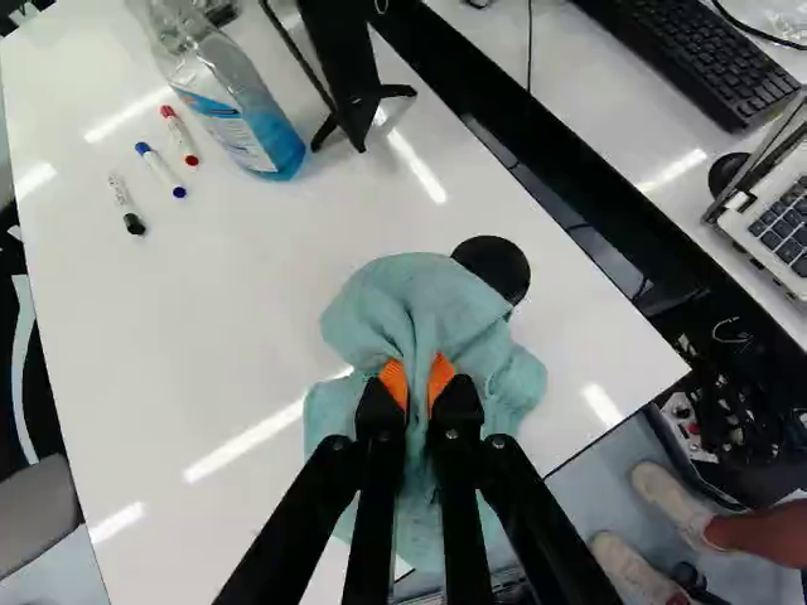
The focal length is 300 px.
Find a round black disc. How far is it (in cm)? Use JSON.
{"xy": [493, 267], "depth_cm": 32.3}
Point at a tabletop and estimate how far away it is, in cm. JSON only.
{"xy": [251, 329], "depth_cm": 33.7}
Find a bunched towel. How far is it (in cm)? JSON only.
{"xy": [421, 303], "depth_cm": 19.5}
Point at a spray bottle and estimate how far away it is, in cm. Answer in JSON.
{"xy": [241, 107], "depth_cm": 28.7}
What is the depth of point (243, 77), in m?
0.278
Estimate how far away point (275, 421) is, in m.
0.308
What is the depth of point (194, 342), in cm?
34.1
